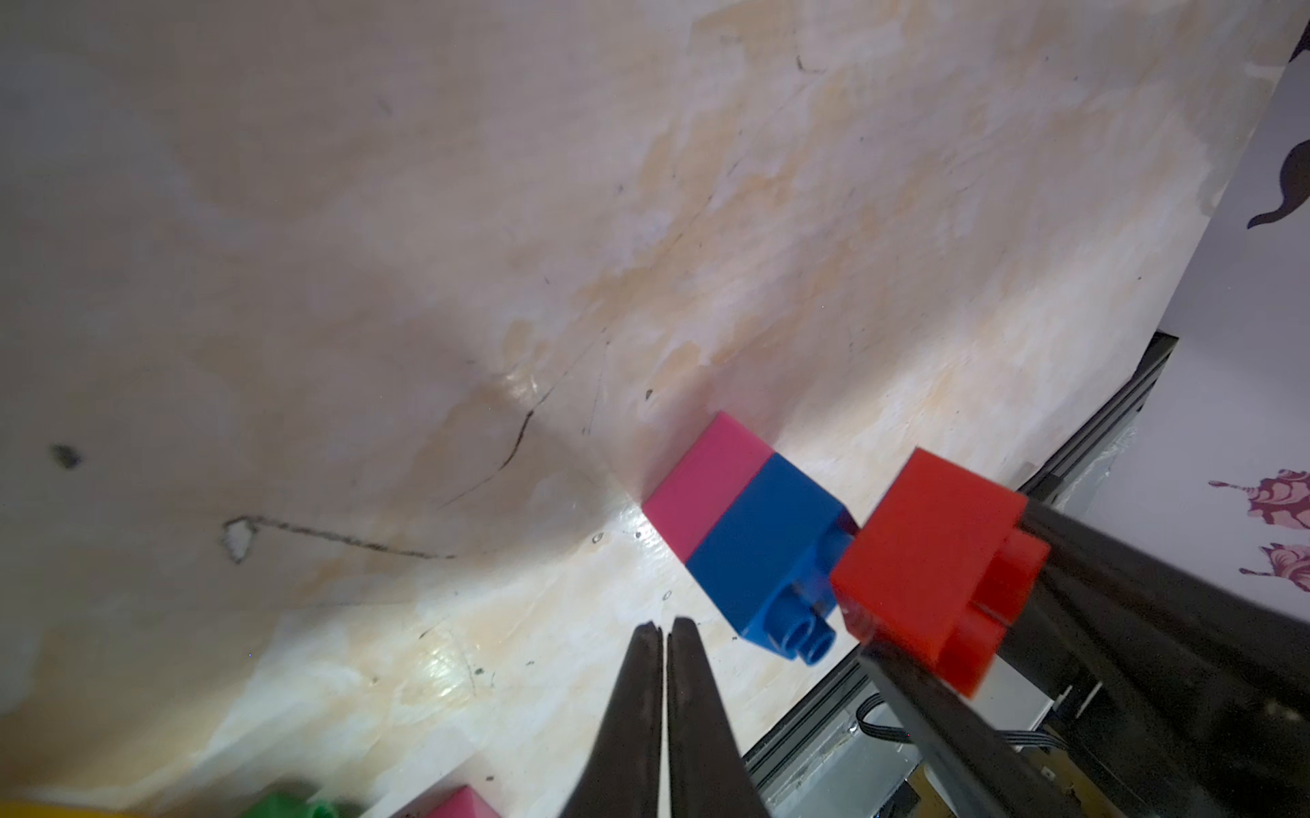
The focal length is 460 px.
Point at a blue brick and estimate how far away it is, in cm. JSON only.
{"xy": [761, 564], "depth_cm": 9.3}
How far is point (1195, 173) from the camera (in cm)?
26.3
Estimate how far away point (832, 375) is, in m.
0.139
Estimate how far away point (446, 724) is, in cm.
10.9
